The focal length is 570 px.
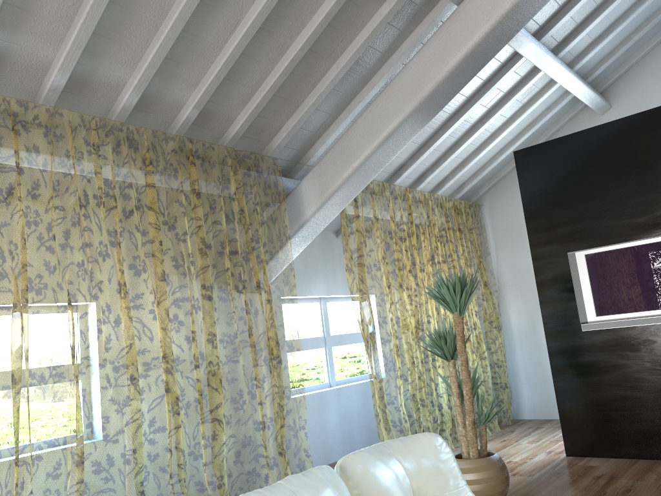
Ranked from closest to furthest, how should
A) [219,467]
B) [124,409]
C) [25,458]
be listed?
[25,458], [124,409], [219,467]

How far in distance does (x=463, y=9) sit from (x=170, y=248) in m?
6.36

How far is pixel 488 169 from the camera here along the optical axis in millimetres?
6483

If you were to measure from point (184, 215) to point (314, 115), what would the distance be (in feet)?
16.1

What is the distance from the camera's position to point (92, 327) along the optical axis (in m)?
8.08

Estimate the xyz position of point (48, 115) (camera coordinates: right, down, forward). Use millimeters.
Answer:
(-4030, -1897, 8187)

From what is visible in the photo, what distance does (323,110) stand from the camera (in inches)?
173

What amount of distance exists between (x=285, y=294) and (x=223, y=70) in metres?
6.48

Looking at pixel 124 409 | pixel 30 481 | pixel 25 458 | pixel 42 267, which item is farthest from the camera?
pixel 42 267

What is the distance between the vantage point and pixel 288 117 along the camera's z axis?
4286 millimetres

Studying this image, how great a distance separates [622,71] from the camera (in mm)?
5993

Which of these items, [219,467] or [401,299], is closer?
[219,467]

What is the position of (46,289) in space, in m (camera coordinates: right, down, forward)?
(-3.94, 0.58, 7.94)

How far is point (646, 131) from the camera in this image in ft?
14.4

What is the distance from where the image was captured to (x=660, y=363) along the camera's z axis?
14.0 feet

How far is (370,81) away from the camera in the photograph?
436 centimetres

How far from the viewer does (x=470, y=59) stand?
371cm

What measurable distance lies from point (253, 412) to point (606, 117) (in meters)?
6.31

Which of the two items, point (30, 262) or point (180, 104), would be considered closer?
point (180, 104)

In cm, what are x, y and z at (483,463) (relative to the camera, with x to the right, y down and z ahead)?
(99, 140, 372)

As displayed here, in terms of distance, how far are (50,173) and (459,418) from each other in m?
6.52

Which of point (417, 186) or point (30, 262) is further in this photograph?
point (30, 262)

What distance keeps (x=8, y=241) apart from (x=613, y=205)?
734cm
